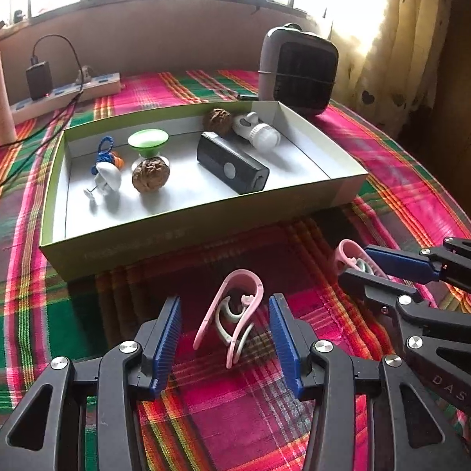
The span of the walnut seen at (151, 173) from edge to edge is 2.8 cm.
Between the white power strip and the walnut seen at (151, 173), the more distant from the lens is the white power strip.
